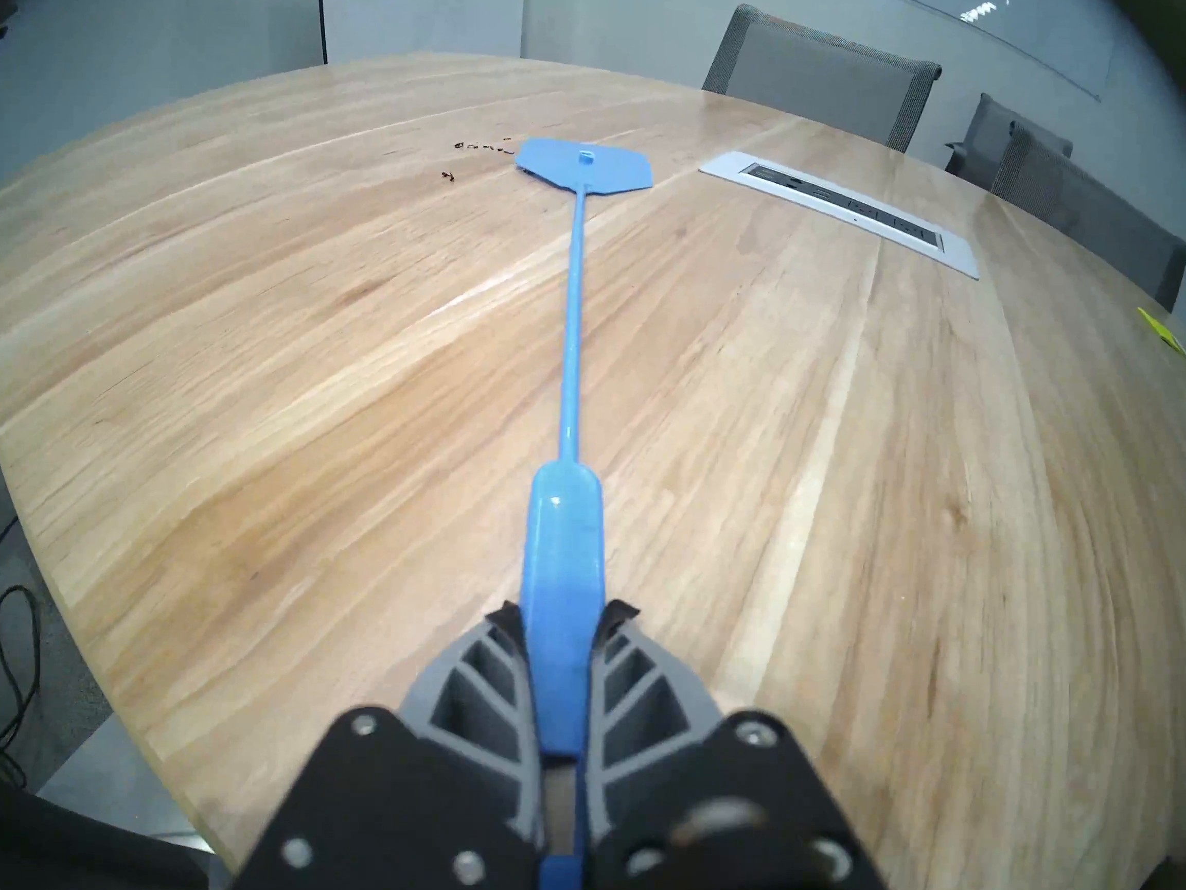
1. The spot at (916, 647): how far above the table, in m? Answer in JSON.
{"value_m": 0.00}
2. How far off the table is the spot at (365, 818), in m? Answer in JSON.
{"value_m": 0.04}
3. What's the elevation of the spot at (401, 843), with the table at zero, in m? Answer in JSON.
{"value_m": 0.05}
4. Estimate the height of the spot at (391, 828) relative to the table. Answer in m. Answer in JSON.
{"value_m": 0.04}
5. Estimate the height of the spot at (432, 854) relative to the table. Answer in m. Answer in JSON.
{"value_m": 0.05}
